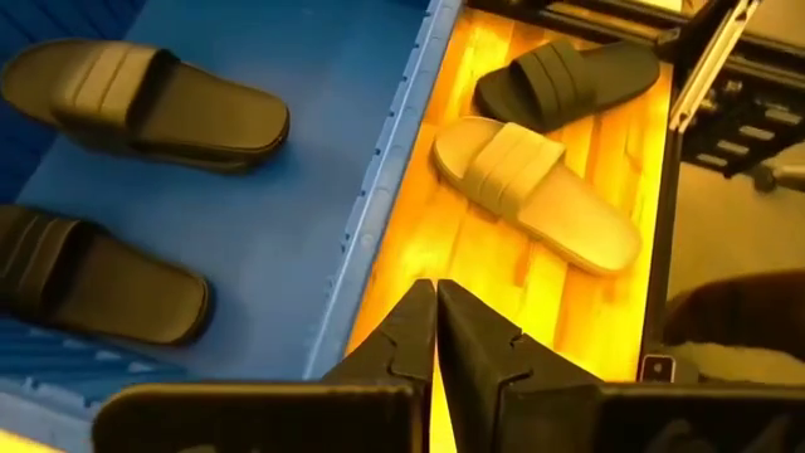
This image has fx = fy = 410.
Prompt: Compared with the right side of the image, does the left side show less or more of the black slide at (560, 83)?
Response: Less.

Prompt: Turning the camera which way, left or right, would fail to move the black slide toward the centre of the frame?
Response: Left.

